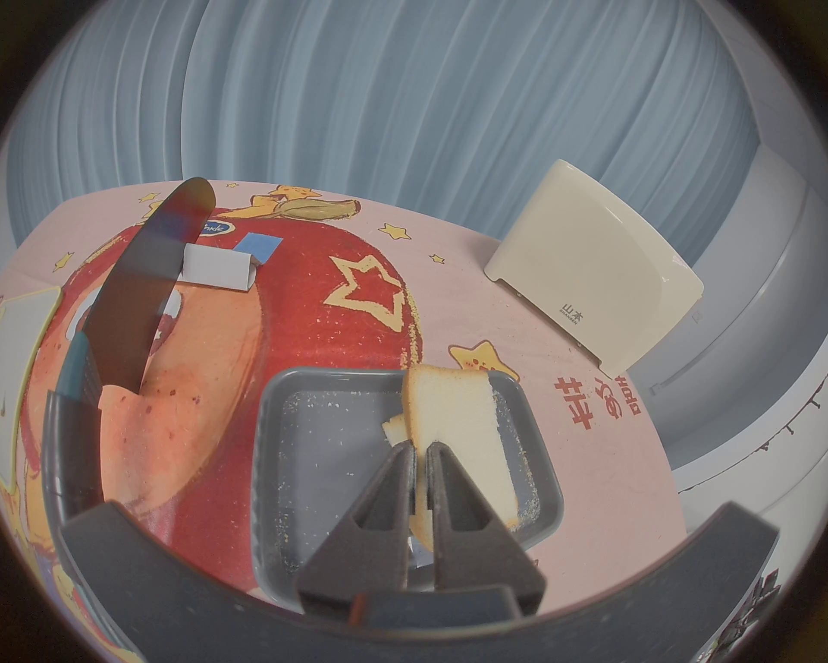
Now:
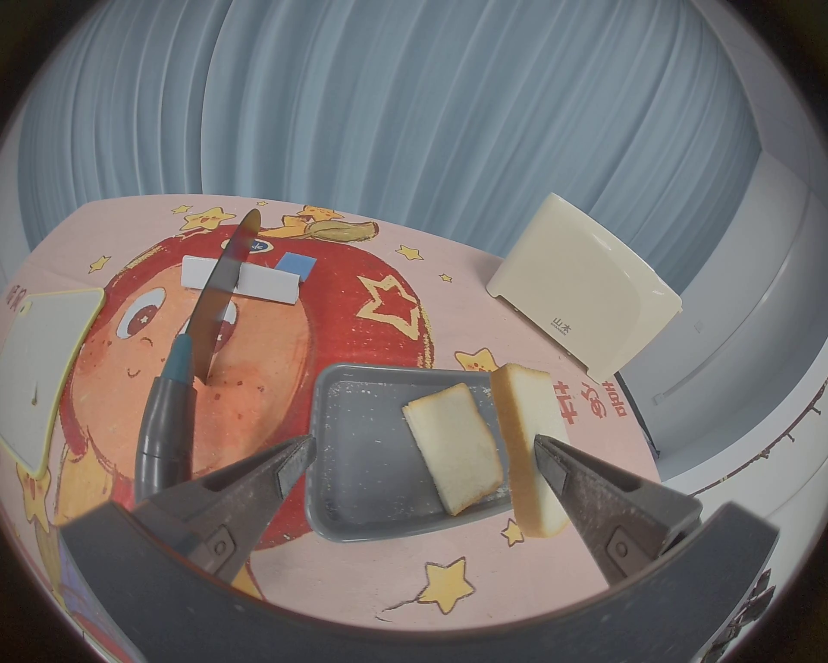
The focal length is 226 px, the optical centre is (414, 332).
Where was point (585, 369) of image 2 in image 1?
[597, 363]
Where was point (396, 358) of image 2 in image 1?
[372, 356]
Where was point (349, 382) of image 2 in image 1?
[311, 393]
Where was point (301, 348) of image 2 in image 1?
[249, 346]
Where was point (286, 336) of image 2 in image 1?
[233, 331]
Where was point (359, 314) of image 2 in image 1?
[327, 300]
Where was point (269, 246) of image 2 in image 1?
[231, 227]
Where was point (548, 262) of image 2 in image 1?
[557, 239]
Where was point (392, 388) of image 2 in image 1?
[369, 398]
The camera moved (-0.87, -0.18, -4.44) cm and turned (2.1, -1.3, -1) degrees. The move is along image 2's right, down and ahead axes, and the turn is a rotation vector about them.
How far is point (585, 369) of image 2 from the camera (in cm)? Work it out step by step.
In image 1: (597, 363)
Lens distortion: too large to triangulate
Estimated depth ≈ 27.7 cm
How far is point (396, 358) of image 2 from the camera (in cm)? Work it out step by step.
In image 1: (372, 356)
Lens distortion: small
With the camera's turn undone = (372, 356) rotated by (-2.1, 1.3, 1) degrees = (377, 364)
Parallax in x = 377 - 396 = -19 px
Pixels from centre = 377 - 414 = -37 px
Depth = (focal length × move right - pixels from centre × move ahead) / parallax = (226 × (-0.87) - (-37) × (-4.44)) / (-19) = (-196.62 - 164.28) / (-19) = -360.9 / (-19) = 19.0 cm
